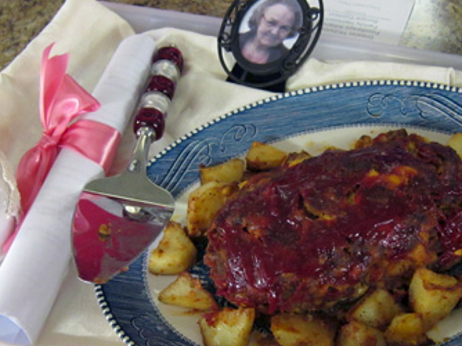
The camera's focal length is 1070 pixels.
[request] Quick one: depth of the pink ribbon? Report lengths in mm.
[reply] It's roughly 842 mm from the lens.
